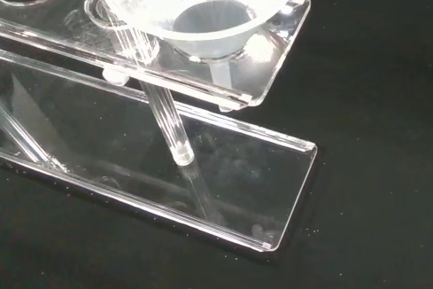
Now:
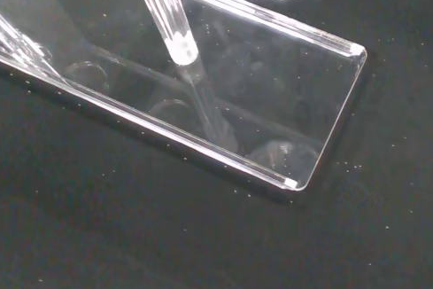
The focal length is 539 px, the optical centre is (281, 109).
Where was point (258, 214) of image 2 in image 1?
[243, 272]
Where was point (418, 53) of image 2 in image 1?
[355, 145]
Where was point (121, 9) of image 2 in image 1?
[136, 129]
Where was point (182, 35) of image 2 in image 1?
[182, 144]
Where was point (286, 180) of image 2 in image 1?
[263, 244]
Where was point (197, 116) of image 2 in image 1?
[194, 203]
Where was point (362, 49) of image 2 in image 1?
[314, 145]
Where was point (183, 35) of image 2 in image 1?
[183, 143]
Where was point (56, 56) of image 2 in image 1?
[89, 167]
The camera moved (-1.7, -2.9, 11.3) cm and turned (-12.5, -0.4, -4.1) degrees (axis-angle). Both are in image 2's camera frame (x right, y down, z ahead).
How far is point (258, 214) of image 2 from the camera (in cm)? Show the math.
Same point in image 1: (243, 272)
Lens distortion: small
With the camera's turn undone = (243, 272) rotated by (12.5, 0.4, 4.1) degrees = (241, 147)
Parallax in y = 147 - 214 = -67 px
Pixels from centre = 147 - 109 = 38 px
Depth = (focal length * move down - pixels from centre * move ahead) / parallax = (539 * (-2.9) - 38 * 11.3) / (-67) = (-1563.1 - 429.4) / (-67) = -1992.5 / (-67) = 29.7 cm
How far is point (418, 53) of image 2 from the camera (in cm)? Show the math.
Same point in image 1: (355, 145)
Lens distortion: small
With the camera's turn undone = (355, 145) rotated by (12.5, 0.4, 4.1) degrees = (361, 32)
Parallax in x = 361 - 418 = -57 px
Pixels from centre = 361 - 281 = 80 px
Depth = (focal length * move right - pixels from centre * move ahead) / parallax = (539 * (-1.7) - 80 * 11.3) / (-57) = (-916.3 - 904) / (-57) = -1820.3 / (-57) = 31.9 cm
